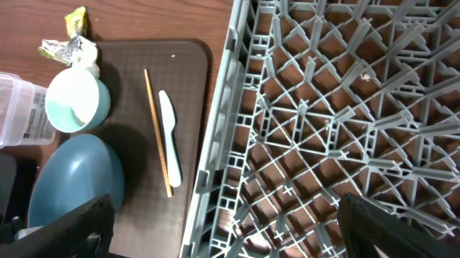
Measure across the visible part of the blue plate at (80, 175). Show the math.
Real size ≈ 16.5 cm
Edges: (34, 186), (121, 166)
Size in the image = √((121 − 34)² + (186 − 166)²) = 89 px
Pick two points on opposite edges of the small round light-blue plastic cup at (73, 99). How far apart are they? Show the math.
Real size ≈ 11.4 cm
Edges: (45, 106), (107, 92)
Size in the image = √((107 − 45)² + (106 − 92)²) = 64 px
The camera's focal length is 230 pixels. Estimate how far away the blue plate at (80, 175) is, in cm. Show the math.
Distance = focal length × real size / size in the image = 230 × 16.5 / 89 = 42.6 cm
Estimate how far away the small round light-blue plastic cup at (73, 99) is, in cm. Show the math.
Distance = focal length × real size / size in the image = 230 × 11.4 / 64 = 41.0 cm
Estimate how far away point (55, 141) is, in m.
0.481
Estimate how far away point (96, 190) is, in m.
0.429
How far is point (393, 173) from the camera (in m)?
0.317
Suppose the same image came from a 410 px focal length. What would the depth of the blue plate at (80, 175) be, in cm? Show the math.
Distance = focal length × real size / size in the image = 410 × 16.5 / 89 = 76.0 cm
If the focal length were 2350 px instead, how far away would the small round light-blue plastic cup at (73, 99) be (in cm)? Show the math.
Distance = focal length × real size / size in the image = 2350 × 11.4 / 64 = 418.6 cm
